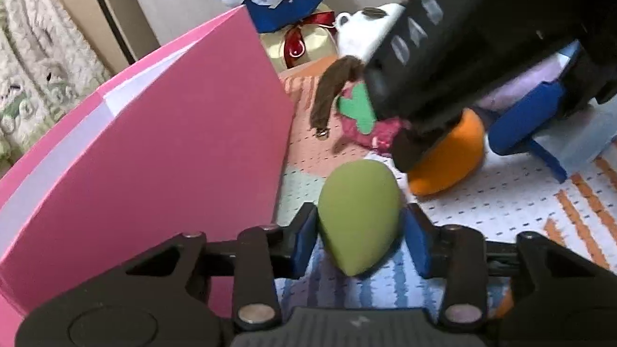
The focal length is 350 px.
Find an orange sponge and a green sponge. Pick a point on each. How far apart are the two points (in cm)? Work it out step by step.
Orange sponge: at (459, 152), depth ~ 16.4 cm
Green sponge: at (359, 199), depth ~ 14.3 cm
Difference in the image plane ~ 5.1 cm
Depth difference = 16.4 - 14.3 = 2.1 cm
Distance = sqrt(difference in the image plane**2 + depth difference**2) = sqrt(5.1**2 + 2.1**2) = 5.5 cm
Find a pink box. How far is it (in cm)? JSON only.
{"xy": [179, 144], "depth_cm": 13.7}
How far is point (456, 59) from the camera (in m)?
0.082
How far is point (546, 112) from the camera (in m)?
0.146
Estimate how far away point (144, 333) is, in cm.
4.7
